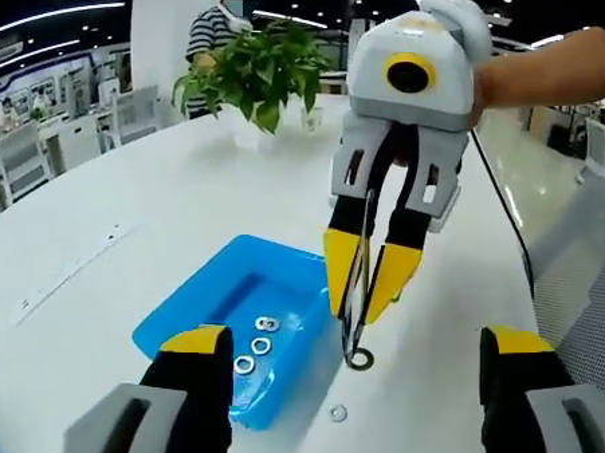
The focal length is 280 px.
The nearer to the camera, of the spot at [336, 323] and the spot at [405, 38], is the spot at [405, 38].
distance from the spot at [336, 263] to the spot at [543, 196] is roughly 305 cm
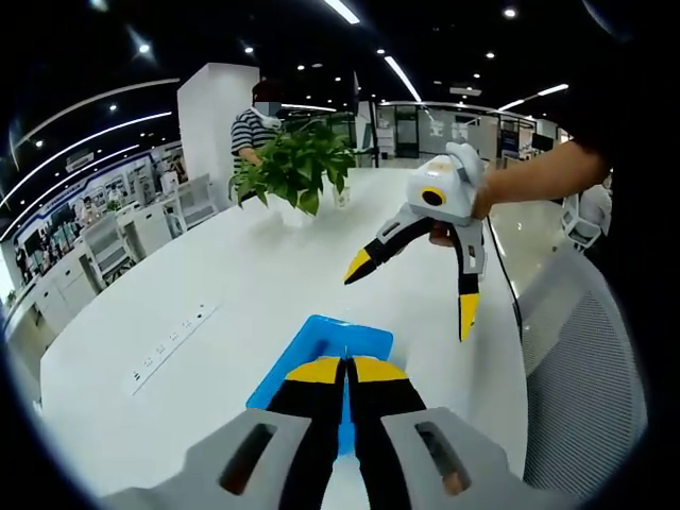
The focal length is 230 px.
The nearer to the camera, of the spot at [461, 327] and the spot at [254, 118], is the spot at [461, 327].
distance from the spot at [316, 106] to the spot at [473, 384] is roughly 575 cm
